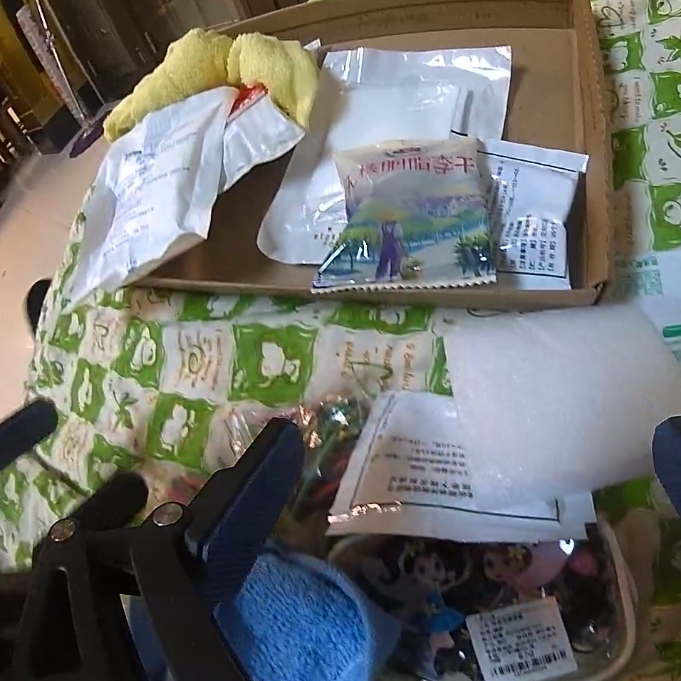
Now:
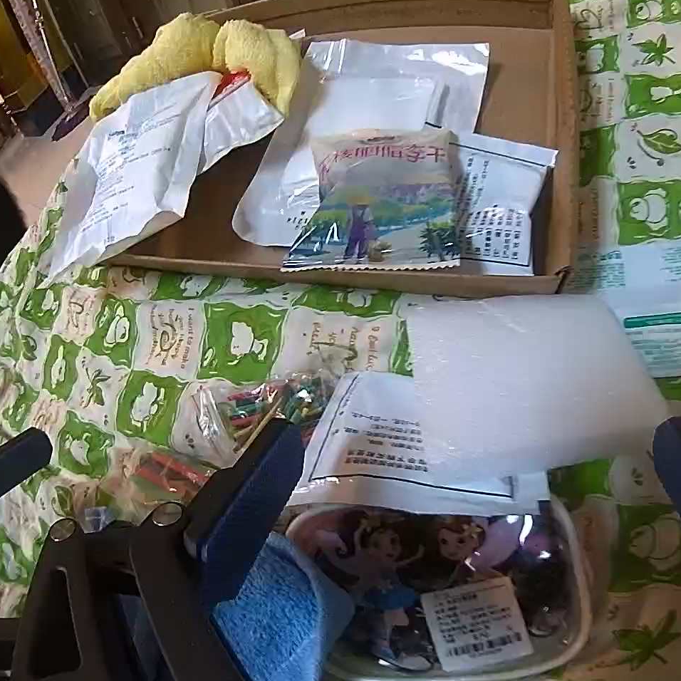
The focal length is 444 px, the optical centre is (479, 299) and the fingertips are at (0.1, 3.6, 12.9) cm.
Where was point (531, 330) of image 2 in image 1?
[569, 344]
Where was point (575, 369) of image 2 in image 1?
[616, 385]
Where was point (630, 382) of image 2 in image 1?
[672, 395]
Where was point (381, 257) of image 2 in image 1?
[414, 274]
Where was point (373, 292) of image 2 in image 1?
[406, 308]
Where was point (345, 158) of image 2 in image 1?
[371, 172]
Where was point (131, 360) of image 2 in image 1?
[159, 383]
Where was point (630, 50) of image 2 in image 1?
[654, 47]
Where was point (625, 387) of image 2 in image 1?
[666, 402]
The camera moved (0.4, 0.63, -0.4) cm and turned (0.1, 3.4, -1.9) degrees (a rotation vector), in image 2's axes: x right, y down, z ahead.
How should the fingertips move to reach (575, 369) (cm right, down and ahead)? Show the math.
Same point in image 1: (616, 385)
Lens distortion: too large to triangulate
Estimated depth ≈ 14.5 cm
Right of the camera = (x − centre x) × depth / focal length = (575 − 479) × 14.5 / 444 = 3.1 cm
Down from the camera = (y − centre y) × depth / focal length = (369 − 299) × 14.5 / 444 = 2.3 cm
From the fingertips = (right, down, depth) − fingertips = (3.1, 2.3, 14.5) − (0.1, 3.6, 12.9) = (3.0, -1.3, 1.6) cm
If I closed now, would that point be between the fingertips? no
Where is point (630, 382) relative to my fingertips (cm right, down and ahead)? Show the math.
Same point in image 1: (672, 395)
Lens distortion: too large to triangulate
Estimated depth ≈ 14.5 cm
Right of the camera ≈ 5.2 cm
Down from the camera ≈ 2.8 cm
From the fingertips = (right, down, depth) − fingertips = (5.2, 2.8, 14.5) − (0.1, 3.6, 12.9) = (5.1, -0.8, 1.6) cm
If I closed now, would that point be between the fingertips? no
